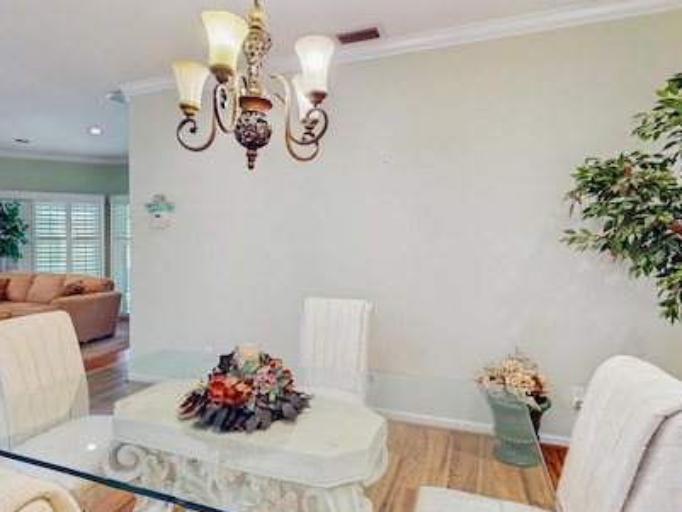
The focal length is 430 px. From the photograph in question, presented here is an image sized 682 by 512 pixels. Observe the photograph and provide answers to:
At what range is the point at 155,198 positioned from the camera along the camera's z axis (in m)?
3.75

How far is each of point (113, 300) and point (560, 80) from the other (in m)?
5.83

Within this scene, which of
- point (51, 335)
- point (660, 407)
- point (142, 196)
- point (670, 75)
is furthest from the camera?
point (142, 196)

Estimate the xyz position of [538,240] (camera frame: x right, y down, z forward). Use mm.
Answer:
(1254, -105, 2808)

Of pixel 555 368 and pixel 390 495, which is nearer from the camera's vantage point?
pixel 390 495

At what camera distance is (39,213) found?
276 inches

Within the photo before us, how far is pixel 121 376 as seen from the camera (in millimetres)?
2352

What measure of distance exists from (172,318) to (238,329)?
0.68m

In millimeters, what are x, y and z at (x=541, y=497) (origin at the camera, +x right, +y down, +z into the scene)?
(857, 1032, 1937)

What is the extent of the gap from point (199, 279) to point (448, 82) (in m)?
2.49

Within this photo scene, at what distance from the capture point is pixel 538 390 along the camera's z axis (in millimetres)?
2603

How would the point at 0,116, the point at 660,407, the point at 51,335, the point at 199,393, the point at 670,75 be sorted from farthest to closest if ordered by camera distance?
the point at 0,116, the point at 670,75, the point at 51,335, the point at 199,393, the point at 660,407

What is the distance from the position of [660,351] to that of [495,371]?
96cm

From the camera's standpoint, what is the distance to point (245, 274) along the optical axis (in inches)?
137

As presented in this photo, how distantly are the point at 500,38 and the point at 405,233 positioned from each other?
56.2 inches

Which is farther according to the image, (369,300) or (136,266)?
(136,266)

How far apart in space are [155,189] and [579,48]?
3384 mm

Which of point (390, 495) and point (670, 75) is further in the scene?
point (670, 75)

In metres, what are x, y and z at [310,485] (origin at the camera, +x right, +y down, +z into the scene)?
(-0.10, 0.71, 1.37)

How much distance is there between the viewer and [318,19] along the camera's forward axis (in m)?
2.66

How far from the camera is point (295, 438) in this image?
4.86 ft

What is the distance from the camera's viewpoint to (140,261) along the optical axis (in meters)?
3.85

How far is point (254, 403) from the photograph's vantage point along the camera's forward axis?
155cm
